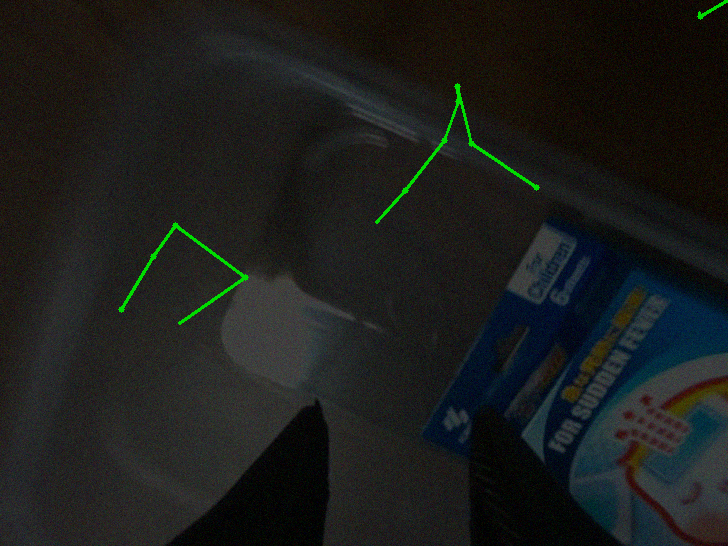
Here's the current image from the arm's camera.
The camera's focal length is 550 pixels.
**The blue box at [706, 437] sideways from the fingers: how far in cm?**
9.4 centimeters right

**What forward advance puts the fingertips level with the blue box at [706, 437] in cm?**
5.5 centimeters

